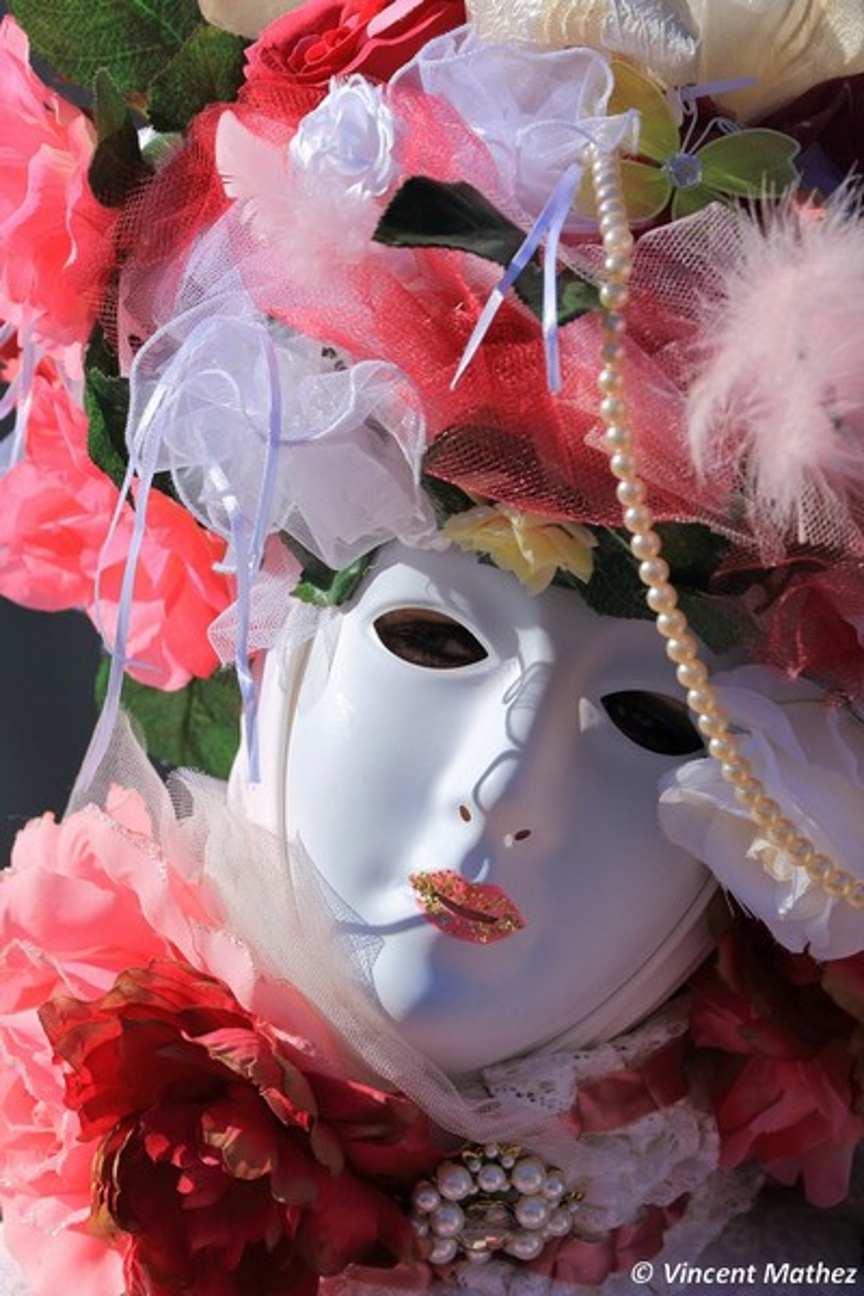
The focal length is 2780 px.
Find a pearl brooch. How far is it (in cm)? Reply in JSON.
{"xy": [493, 1206], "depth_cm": 91.1}
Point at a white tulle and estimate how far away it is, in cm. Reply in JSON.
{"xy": [523, 106], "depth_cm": 81.9}
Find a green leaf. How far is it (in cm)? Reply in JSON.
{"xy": [476, 236], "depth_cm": 79.1}
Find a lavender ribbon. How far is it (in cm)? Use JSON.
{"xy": [238, 538], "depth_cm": 83.3}
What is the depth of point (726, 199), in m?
0.830
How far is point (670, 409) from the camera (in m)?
0.807
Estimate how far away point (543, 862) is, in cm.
87.8
